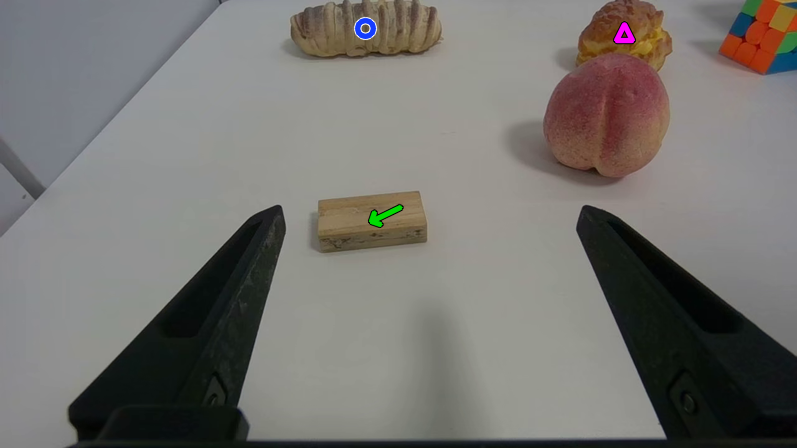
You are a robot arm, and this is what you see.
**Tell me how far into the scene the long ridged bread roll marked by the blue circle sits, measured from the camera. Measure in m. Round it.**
0.39 m

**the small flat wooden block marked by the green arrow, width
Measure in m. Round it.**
0.03 m

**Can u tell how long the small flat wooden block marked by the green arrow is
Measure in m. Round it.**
0.06 m

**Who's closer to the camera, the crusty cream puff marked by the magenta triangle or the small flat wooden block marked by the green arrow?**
the small flat wooden block

